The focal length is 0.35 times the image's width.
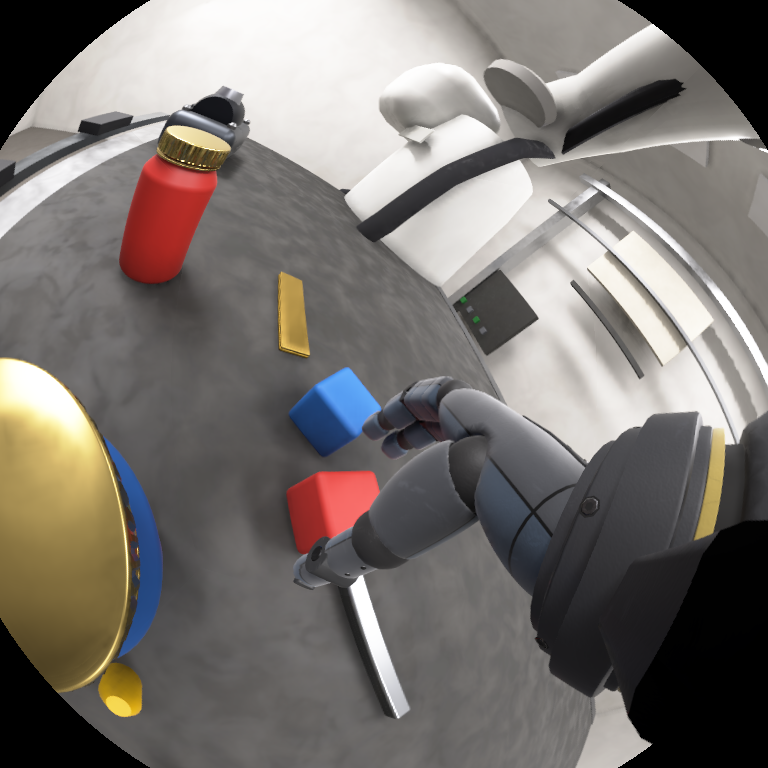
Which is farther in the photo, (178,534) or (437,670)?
(437,670)

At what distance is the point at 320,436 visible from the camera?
0.207 meters

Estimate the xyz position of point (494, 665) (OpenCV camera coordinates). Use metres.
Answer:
(0.136, 0.346, 0.182)

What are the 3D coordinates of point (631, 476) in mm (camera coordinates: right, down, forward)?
(38, 14, 28)

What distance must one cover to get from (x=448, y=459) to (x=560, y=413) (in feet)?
7.255

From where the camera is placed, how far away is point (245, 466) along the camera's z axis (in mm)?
167

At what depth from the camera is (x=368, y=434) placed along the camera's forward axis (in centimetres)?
17.6

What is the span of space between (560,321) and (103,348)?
2511 millimetres

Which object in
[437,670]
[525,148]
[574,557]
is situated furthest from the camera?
[525,148]

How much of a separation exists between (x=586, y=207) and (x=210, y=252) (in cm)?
284.6

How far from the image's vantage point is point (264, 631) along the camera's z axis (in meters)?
0.105

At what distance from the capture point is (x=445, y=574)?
23.4 centimetres

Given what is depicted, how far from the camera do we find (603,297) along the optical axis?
164.2 cm

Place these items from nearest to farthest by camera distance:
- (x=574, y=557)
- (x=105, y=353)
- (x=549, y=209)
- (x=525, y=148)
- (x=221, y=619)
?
(x=574, y=557)
(x=221, y=619)
(x=105, y=353)
(x=525, y=148)
(x=549, y=209)

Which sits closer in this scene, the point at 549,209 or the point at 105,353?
the point at 105,353

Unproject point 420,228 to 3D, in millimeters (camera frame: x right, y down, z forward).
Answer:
(120, -511, 786)

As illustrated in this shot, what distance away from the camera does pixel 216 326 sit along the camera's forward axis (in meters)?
0.207

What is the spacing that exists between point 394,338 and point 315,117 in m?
2.712

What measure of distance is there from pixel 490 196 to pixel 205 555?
1.046 m

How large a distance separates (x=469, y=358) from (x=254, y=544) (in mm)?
708

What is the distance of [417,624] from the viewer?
17.4 cm

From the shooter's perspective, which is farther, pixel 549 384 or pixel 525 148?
pixel 549 384

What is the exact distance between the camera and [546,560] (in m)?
0.036
